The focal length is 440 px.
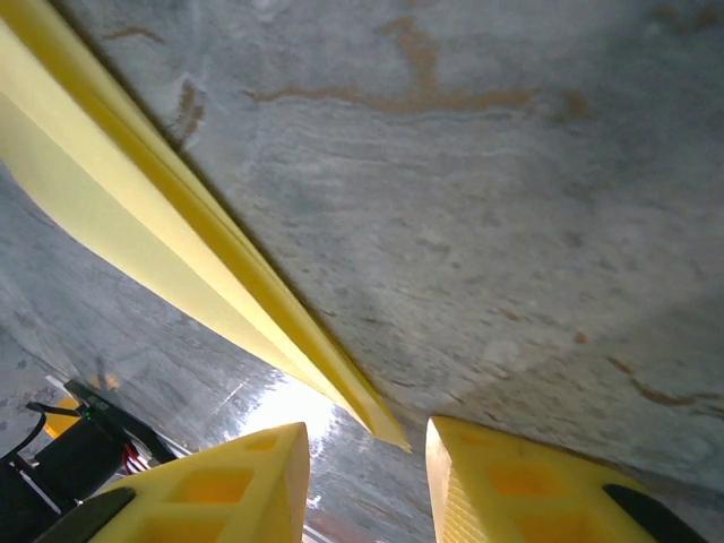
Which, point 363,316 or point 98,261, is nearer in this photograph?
point 363,316

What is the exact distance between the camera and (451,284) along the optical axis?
2.63 inches

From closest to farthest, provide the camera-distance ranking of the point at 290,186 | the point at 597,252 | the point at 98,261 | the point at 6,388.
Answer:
the point at 597,252 < the point at 290,186 < the point at 98,261 < the point at 6,388

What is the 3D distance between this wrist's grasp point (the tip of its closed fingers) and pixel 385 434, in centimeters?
1.3

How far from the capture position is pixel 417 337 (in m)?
0.079

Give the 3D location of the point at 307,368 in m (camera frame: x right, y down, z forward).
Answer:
(-0.013, 0.023, 0.104)

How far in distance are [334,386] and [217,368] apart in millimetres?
75

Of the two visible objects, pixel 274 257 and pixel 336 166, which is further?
pixel 274 257

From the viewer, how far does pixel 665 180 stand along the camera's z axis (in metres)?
0.042

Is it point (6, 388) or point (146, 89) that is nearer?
point (146, 89)

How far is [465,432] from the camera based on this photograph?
82mm

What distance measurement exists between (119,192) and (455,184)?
88mm

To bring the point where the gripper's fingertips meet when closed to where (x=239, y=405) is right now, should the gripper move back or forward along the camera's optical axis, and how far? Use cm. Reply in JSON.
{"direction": "forward", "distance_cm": 7.6}

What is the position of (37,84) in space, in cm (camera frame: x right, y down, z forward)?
(-7.0, -4.0, 9.3)

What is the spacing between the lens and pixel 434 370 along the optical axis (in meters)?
0.082

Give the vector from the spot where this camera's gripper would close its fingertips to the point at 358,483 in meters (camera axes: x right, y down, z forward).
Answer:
(-0.003, 0.034, 0.051)

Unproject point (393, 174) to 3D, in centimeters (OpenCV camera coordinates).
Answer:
(0.4, -1.3, 6.1)

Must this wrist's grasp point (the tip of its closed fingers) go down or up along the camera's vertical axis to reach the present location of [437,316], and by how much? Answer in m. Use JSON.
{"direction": "up", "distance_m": 0.028}

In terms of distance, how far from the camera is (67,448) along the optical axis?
393 millimetres

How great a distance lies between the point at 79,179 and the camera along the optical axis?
0.121 meters

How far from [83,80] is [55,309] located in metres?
0.245

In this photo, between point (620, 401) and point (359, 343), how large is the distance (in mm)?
48

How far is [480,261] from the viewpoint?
0.061m

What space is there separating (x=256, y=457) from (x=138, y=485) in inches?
0.70

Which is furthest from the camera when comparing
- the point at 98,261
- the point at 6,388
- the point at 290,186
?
the point at 6,388

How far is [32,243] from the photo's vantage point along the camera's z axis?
8.28 inches

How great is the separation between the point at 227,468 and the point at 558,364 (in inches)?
2.13
